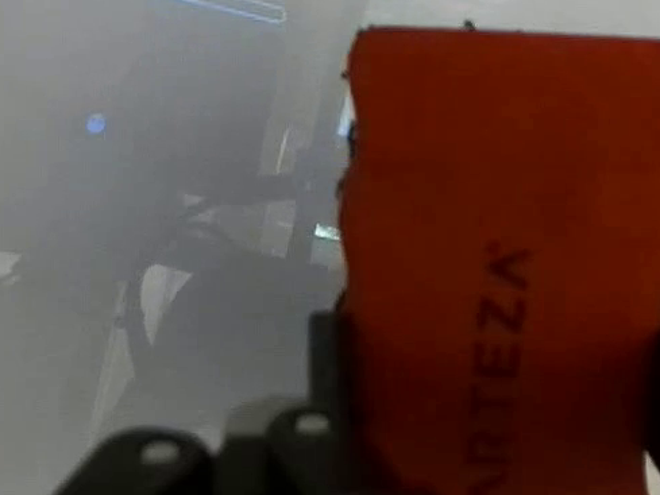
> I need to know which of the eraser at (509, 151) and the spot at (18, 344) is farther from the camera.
the spot at (18, 344)
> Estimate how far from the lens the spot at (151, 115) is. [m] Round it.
Estimated at 0.28 metres.
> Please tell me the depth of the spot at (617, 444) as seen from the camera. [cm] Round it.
Approximately 16 centimetres.
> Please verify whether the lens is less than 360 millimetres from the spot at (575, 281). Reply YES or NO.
YES.
